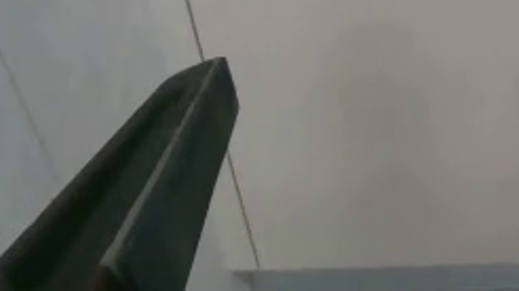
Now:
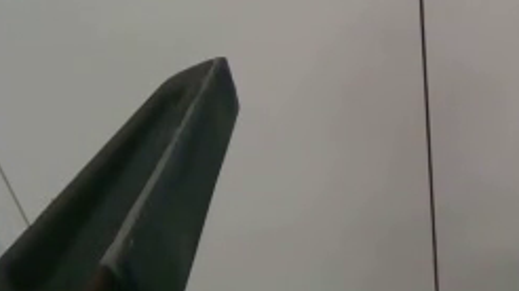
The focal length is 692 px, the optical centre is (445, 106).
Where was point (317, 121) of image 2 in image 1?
[514, 67]
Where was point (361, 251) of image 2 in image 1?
out of view
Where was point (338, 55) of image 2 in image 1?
out of view
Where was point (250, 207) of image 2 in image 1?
[436, 151]
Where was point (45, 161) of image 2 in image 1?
[257, 106]
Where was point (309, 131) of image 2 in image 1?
[505, 77]
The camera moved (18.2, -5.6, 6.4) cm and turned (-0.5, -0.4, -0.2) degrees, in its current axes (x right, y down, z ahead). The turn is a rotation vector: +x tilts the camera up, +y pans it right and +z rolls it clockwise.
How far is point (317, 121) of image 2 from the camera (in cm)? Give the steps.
Same point in image 1: (514, 67)
Lens distortion: small
With the camera's turn undone = (514, 67) rotated by (0.5, 0.4, 0.2) degrees = (519, 61)
Disparity in x = 519 - 317 = 202 px
Pixels from centre = 519 - 445 = 74 px
Depth = (focal length × move right - pixels from centre × move ahead) / disparity = (692 × 18.2 - 74 × 6.4) / 202 = (12594.4 - 473.6) / 202 = 12120.8 / 202 = 60.0 cm
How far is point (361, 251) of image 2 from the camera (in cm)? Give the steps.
Same point in image 1: out of view, so can't triangulate
Depth by eye ≈ 69.0 cm
